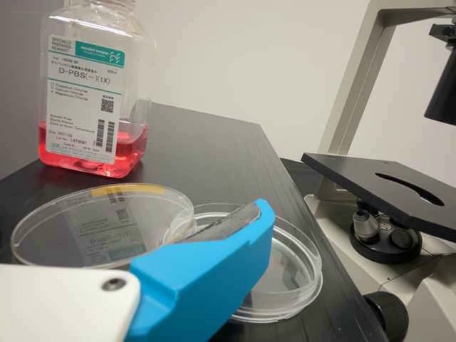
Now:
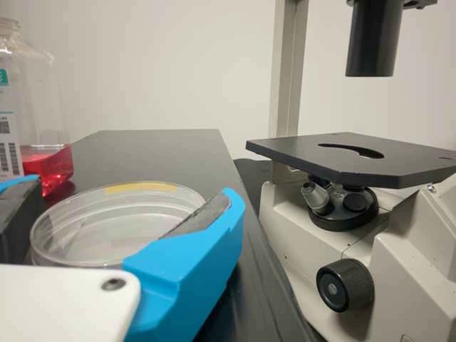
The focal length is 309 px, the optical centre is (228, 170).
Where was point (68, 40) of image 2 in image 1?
hidden
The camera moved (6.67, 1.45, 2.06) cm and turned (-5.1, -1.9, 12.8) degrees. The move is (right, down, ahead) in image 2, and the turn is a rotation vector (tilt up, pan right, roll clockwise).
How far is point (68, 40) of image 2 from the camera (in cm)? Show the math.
Match in image 1: hidden, so can't triangulate
Estimated depth: about 86.4 cm
